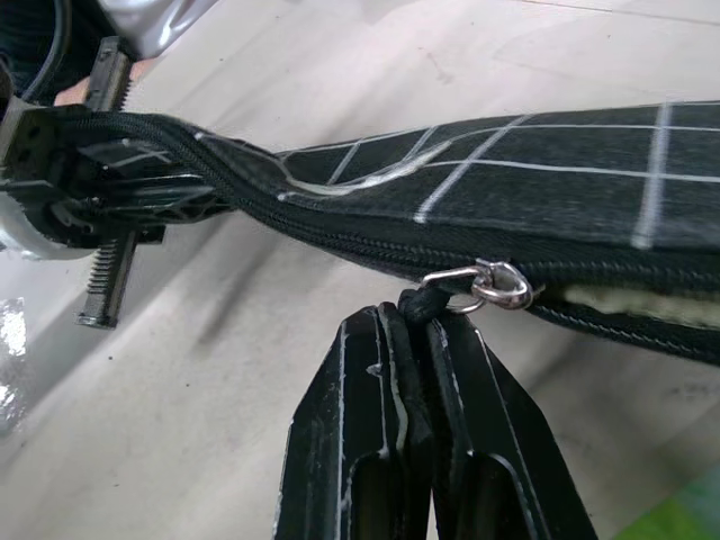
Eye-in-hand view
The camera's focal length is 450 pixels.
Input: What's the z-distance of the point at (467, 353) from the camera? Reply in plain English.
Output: I'd estimate 7.3 cm.
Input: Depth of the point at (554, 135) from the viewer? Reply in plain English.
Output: Its depth is about 11.1 cm.
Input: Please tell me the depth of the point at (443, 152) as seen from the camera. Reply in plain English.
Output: 12.0 cm or so.
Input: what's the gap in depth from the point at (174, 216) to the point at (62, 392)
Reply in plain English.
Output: Estimated 8.5 cm.
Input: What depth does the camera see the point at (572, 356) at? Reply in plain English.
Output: That's 12.9 cm.
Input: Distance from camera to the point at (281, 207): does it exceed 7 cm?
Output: Yes
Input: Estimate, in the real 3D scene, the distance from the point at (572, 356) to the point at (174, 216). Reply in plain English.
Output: That's roughly 14.9 cm.
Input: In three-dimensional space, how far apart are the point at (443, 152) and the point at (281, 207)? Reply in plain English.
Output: I'd say 4.6 cm.
